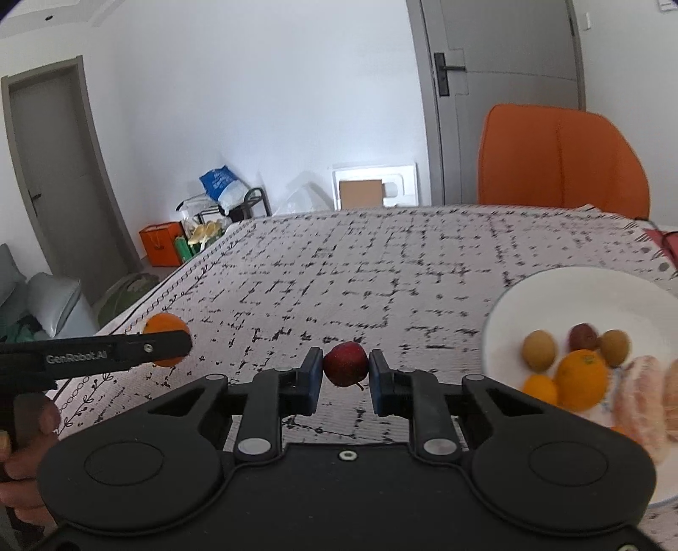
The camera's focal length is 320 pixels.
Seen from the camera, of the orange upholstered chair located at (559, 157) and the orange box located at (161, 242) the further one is the orange box.
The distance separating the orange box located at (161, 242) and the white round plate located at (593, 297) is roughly 2559 mm.
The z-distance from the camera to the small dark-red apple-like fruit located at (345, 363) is 125 mm.
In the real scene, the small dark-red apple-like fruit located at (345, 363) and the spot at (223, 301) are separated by 243 mm, point to point.
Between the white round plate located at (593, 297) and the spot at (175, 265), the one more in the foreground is the white round plate located at (593, 297).
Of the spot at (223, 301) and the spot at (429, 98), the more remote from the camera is the spot at (429, 98).
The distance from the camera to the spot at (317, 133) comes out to 1600 mm.
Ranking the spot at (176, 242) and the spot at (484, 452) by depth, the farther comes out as the spot at (176, 242).
